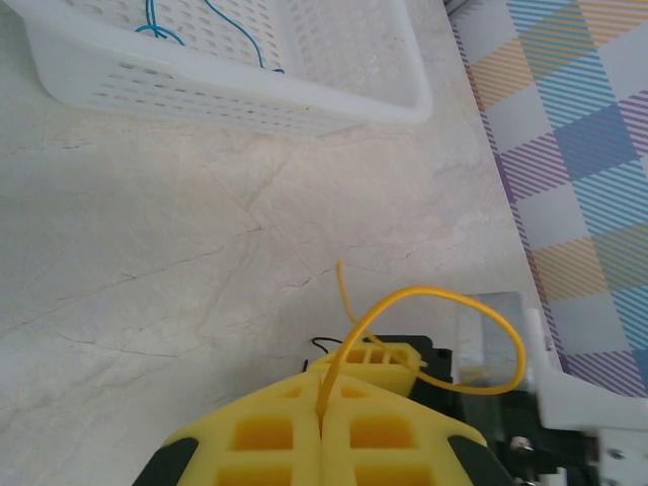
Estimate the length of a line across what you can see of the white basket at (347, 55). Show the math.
Real size ~ 23.8 cm
Opposite edges: (37, 67), (422, 67)
Size in the image = 422 - 37 = 385 px
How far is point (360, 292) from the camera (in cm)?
34.0
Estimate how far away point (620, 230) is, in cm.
57.4
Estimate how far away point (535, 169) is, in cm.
65.2
